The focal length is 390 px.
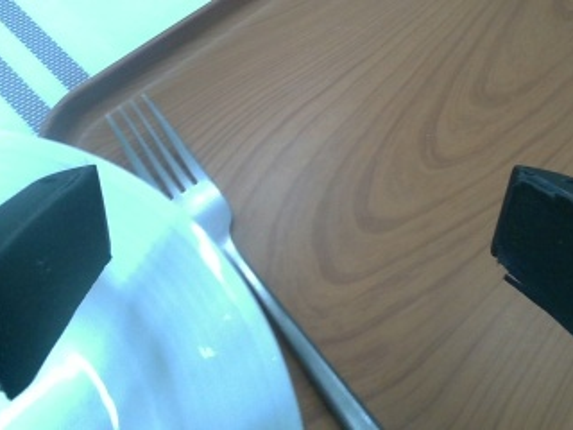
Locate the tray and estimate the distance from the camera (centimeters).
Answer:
[434,135], 18.4 centimeters

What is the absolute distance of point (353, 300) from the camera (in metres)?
0.152

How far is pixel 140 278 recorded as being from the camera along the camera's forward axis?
0.119 metres

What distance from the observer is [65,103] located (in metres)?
0.153

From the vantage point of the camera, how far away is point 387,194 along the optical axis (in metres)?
0.171

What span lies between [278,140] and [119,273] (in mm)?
87

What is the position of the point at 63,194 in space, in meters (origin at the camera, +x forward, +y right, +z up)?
(0.070, -0.041, 0.004)

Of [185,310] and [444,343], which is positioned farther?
[444,343]

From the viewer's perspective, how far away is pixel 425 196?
0.173 meters

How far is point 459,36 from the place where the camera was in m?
0.210

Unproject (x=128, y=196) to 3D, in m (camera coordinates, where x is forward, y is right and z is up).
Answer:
(0.124, -0.051, 0.006)

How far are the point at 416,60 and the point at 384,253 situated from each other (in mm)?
106

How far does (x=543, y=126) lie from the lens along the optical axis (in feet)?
0.644

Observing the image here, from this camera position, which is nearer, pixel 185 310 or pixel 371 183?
pixel 185 310

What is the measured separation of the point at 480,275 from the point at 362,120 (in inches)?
3.34

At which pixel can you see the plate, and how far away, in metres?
[165, 357], 0.116 metres

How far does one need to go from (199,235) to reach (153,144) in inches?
2.40

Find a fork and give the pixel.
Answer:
(210,223)

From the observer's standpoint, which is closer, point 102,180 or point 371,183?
point 102,180

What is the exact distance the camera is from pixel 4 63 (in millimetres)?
164
